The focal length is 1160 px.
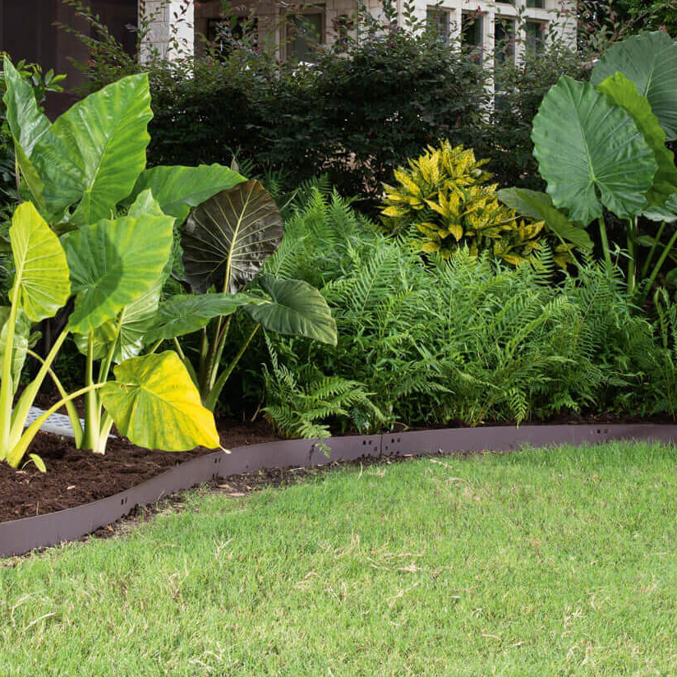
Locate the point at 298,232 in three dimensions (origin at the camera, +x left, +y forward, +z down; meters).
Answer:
(0.23, 6.72, -0.61)

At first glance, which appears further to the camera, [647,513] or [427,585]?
[647,513]

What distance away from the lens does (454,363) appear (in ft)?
20.1

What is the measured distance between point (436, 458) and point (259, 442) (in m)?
0.89

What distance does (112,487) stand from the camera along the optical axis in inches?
179

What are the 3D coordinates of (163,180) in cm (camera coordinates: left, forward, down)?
(80, 531, -72)

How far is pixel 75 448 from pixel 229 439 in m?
0.87

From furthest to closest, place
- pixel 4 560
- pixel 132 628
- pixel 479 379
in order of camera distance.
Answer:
pixel 479 379, pixel 4 560, pixel 132 628

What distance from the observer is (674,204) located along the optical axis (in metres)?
6.81

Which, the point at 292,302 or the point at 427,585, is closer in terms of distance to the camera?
the point at 427,585

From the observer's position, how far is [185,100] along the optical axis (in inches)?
349

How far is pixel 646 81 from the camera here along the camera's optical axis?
7.67 meters

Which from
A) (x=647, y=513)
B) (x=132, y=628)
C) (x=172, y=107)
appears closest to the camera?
(x=132, y=628)

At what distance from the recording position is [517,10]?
59.2 feet

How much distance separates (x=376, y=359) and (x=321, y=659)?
124 inches

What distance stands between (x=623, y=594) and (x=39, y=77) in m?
6.31

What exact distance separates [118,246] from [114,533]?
3.53ft

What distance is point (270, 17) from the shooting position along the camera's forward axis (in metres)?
15.6

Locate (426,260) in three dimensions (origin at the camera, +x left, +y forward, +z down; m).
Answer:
(-0.57, 7.61, -0.50)

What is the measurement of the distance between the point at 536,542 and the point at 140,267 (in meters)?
1.77

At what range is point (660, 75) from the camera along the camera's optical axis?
7.64 m

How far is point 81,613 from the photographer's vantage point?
10.7 ft

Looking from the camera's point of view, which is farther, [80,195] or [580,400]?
[580,400]
